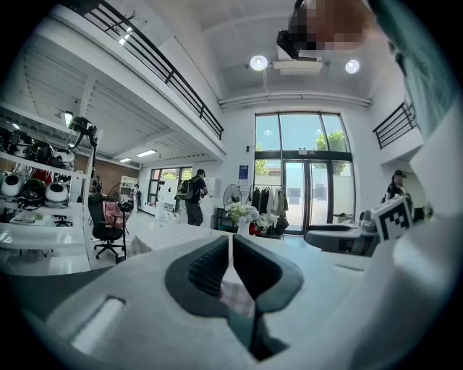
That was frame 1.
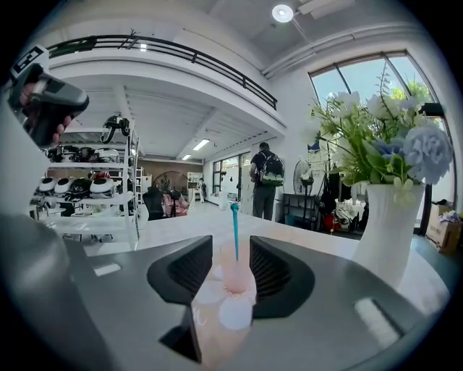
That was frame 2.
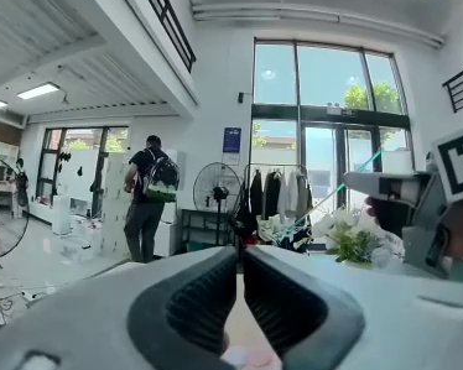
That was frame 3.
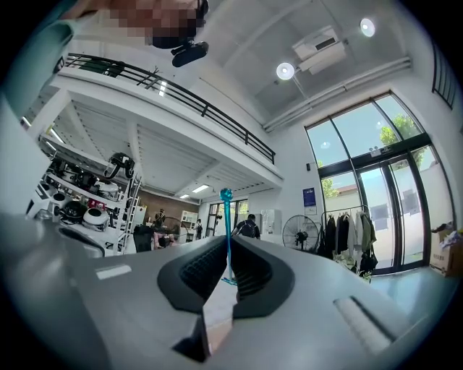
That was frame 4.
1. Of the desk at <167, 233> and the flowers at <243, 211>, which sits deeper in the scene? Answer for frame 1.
The desk.
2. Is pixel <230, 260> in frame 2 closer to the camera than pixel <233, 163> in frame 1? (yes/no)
Yes.
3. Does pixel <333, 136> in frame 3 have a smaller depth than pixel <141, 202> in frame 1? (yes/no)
Yes.
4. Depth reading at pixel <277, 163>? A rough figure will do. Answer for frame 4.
11 feet.
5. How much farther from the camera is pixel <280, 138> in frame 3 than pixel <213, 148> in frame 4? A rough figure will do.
5 feet.
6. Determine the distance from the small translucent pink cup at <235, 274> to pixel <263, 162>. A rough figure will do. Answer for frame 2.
5 feet.
